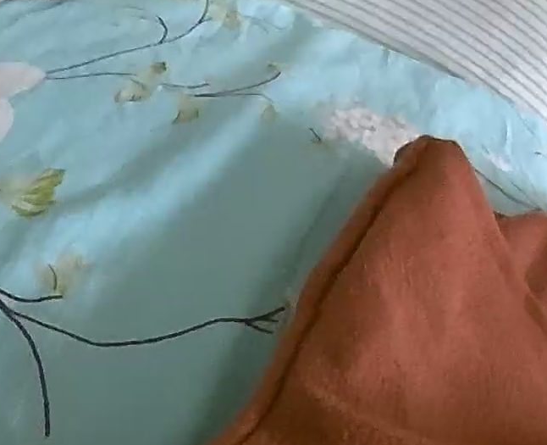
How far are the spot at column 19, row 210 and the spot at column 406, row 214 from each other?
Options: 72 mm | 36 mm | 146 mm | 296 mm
146 mm
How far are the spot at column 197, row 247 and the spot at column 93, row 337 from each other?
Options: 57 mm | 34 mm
57 mm
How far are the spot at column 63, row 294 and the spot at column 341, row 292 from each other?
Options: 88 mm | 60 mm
88 mm
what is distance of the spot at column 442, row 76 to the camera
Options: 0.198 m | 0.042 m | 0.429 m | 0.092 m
0.429 m
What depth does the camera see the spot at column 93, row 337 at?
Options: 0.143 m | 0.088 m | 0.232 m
0.143 m
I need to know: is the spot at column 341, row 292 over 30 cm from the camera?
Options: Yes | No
No
